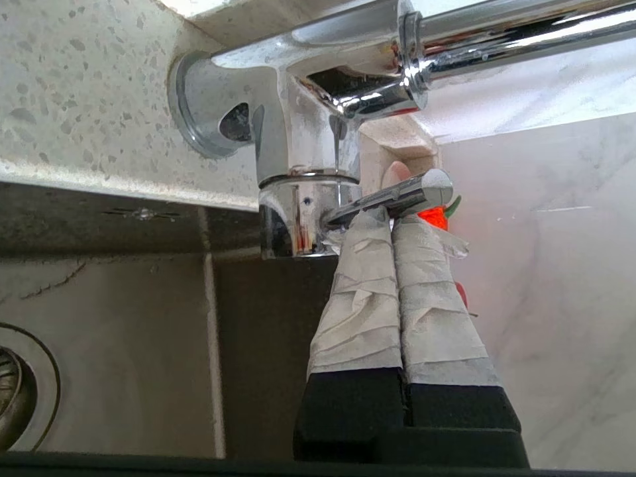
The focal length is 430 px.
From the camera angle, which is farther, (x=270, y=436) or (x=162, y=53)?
(x=270, y=436)

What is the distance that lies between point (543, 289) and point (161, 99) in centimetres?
47.2

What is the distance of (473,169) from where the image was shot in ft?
1.736

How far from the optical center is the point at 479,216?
530 mm

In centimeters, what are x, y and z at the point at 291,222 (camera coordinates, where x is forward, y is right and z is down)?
(18.8, -1.1, -0.7)

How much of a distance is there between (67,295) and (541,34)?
15.31 inches

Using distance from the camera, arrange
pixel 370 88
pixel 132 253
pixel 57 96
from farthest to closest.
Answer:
pixel 132 253 → pixel 370 88 → pixel 57 96

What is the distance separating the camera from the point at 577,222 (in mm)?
482

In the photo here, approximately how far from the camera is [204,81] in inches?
7.85

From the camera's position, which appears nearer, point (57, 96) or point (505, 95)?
point (57, 96)

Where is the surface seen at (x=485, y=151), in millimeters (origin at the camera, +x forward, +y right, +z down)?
(524, 207, -108)

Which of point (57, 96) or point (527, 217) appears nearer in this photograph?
point (57, 96)

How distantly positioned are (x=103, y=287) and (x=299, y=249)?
0.290 m

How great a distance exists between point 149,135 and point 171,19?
6.1 centimetres

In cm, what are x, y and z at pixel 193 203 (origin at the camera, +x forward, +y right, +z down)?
(20.5, -5.8, -1.6)

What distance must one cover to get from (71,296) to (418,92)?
33.8 cm

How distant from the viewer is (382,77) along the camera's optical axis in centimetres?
18.2

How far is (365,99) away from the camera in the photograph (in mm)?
190

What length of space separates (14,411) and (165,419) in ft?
0.430

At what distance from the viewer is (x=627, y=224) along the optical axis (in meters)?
0.454

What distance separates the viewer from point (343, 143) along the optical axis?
0.198 metres

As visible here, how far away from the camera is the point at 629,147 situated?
1.458ft

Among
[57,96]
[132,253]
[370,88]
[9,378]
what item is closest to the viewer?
[57,96]
